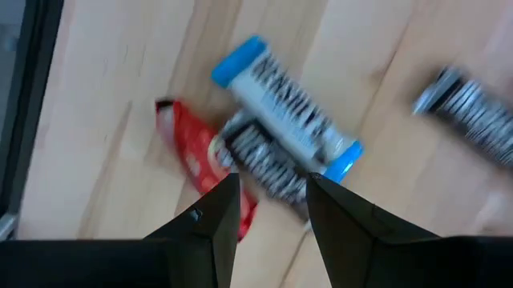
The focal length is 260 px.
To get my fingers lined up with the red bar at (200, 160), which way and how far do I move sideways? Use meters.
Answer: Left: 0.038m.
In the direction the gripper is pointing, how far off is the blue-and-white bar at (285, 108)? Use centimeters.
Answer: Approximately 3.6cm.
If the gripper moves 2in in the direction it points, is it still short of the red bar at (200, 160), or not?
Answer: No.
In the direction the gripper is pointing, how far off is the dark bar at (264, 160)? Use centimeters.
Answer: Approximately 3.1cm.
